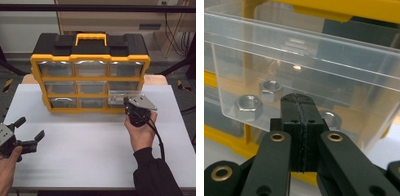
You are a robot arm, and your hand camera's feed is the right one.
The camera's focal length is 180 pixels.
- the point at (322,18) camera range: 133 mm.
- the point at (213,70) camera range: 182 mm.
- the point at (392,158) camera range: 293 mm.
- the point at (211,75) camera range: 182 mm.
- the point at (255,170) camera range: 53 mm.
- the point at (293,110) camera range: 95 mm.
